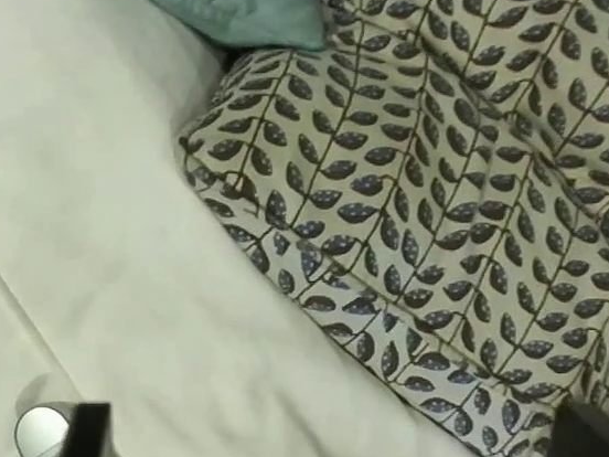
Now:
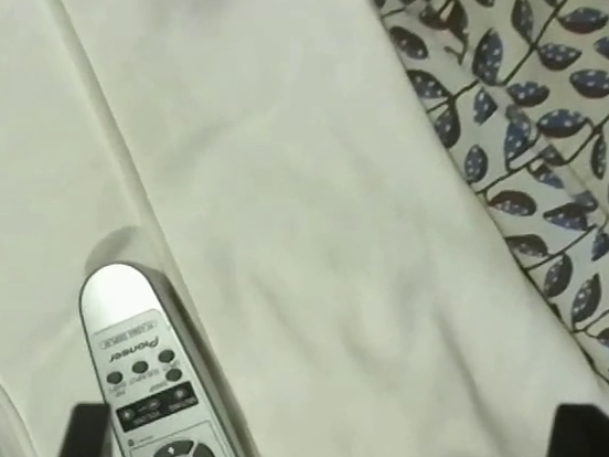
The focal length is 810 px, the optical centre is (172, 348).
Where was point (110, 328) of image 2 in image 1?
[42, 455]
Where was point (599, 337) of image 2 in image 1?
[406, 384]
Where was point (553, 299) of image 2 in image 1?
[366, 363]
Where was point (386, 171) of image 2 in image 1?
[221, 300]
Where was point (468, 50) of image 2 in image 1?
[260, 208]
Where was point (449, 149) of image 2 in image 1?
[265, 274]
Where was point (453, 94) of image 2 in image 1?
[258, 237]
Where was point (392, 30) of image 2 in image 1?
[205, 200]
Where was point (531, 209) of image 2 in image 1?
[332, 306]
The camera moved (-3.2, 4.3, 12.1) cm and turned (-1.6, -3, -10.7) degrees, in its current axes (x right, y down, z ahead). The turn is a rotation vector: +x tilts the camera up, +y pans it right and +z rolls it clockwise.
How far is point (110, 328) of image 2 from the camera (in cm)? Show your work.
In image 1: (42, 455)
Lens distortion: small
With the camera's turn undone = (42, 455) rotated by (1.6, 3, 10.7) degrees = (70, 410)
Disparity in y = 410 − 328 = 82 px
Pixels from centre = 410 − 348 = 62 px
Depth = (focal length × move down − pixels from centre × move ahead) / disparity = (810 × 4.3 − 62 × 12.1) / 82 = (3483 − 750.2) / 82 = 2732.8 / 82 = 33.3 cm
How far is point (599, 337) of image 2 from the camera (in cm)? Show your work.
In image 1: (406, 384)
Lens distortion: small
With the camera's turn undone = (406, 384) rotated by (1.6, 3, 10.7) degrees = (443, 409)
Disparity in x = 443 − 599 = -156 px
Pixels from centre = 443 − 172 = 271 px
Depth = (focal length × move right − pixels from centre × move ahead) / disparity = (810 × (-3.2) − 271 × 12.1) / (-156) = (-2592 − 3279.1) / (-156) = -5871.1 / (-156) = 37.6 cm
